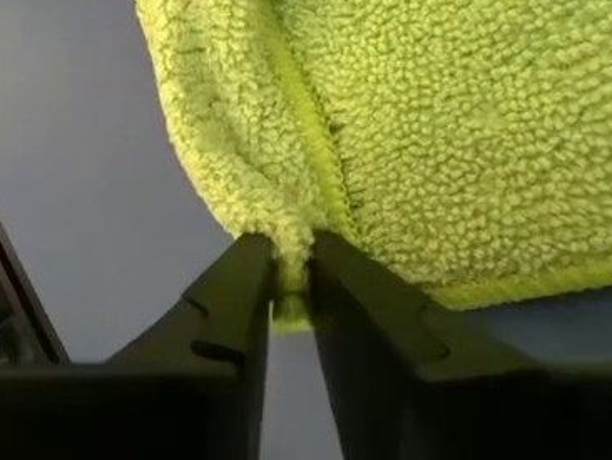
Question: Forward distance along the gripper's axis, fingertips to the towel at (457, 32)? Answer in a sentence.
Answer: The fingertips would draw level with the towel at (457, 32) after a forward move of 0.6 cm.

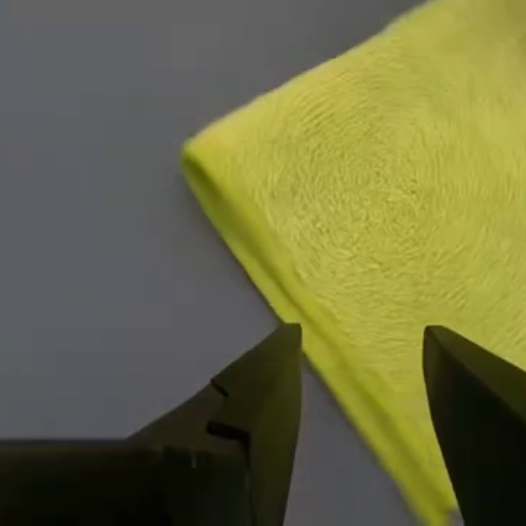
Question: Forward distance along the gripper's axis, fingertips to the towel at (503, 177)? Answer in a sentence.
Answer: The fingertips would draw level with the towel at (503, 177) after a forward move of 9.1 cm.

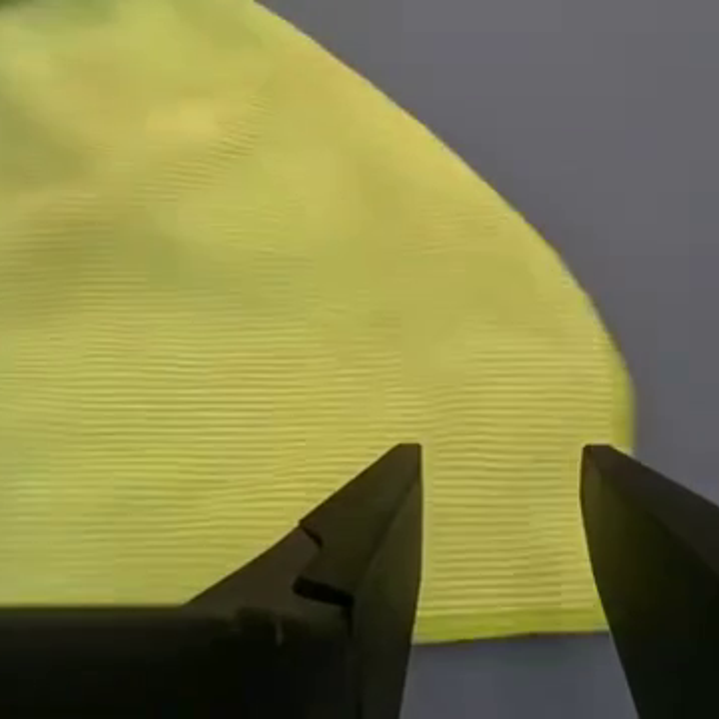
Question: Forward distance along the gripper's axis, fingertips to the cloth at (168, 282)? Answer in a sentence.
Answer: The fingertips would draw level with the cloth at (168, 282) after a forward move of 8.2 cm.

